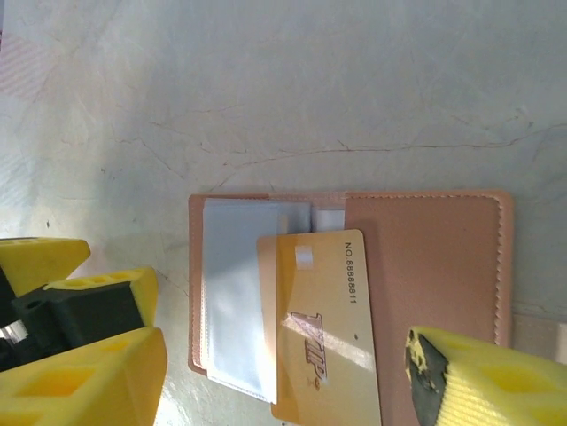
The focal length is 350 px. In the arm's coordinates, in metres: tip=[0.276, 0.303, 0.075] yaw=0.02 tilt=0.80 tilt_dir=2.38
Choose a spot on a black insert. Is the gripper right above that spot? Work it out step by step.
Black insert: pixel (80, 315)
Spot straight below the gripper: (373, 307)
Offset right in the picture ~ -0.118 m
Offset up in the picture ~ -0.006 m
Picture right, in the arm's axes = (cos(yaw), sin(yaw)) = (cos(0.02), sin(0.02)) = (1.000, 0.020)
Picture up, in the arm's axes = (-sin(yaw), cos(yaw)) = (-0.020, 1.000)
Move = offset right * picture right + offset up * picture up = -0.118 * (1.000, 0.020) + (-0.006) * (-0.020, 1.000) = (-0.118, -0.008) m
Target = tip + move = (0.276, 0.303) + (-0.118, -0.008) = (0.158, 0.295) m
Distance to move = sqrt((-0.118)**2 + (-0.008)**2) = 0.118 m
Lined up (within 0.02 m)? 0.118 >= 0.02, so no
